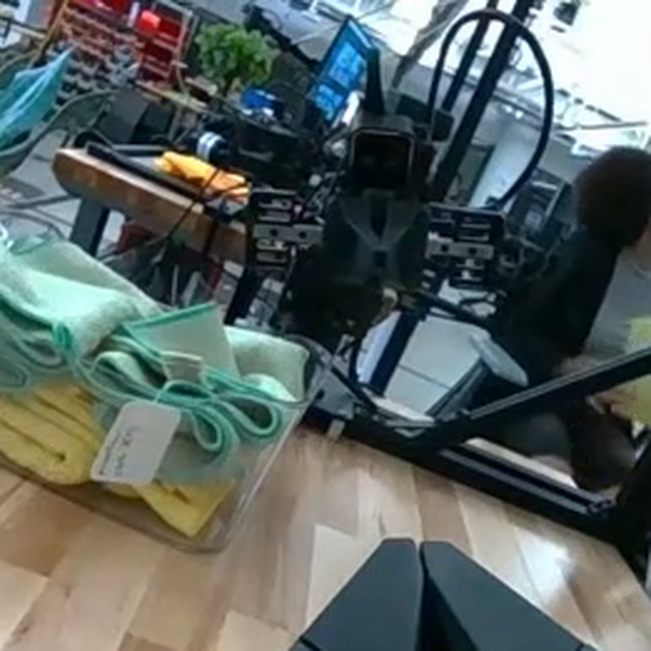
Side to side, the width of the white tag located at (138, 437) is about 1.3 inches.
